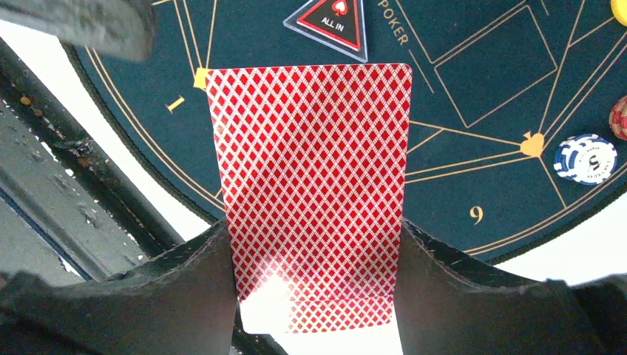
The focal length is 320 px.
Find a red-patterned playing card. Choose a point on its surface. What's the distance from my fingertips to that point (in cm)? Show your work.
Where the fingertips would meet: at (314, 216), depth ≈ 14.9 cm
Red-patterned playing card: at (310, 121), depth ≈ 10.0 cm
Forward = object depth − fingertip depth = 10.0 − 14.9 = -4.9 cm
Right of the fingertips ≈ -0.1 cm
Down from the fingertips ≈ -3.5 cm
Total distance = √(forward² + right² + down²) = √((-4.9)² + (-0.1)² + (-3.5)²) = 6.0 cm
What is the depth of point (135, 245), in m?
0.291
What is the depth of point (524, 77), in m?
0.266
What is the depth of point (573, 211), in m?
0.292
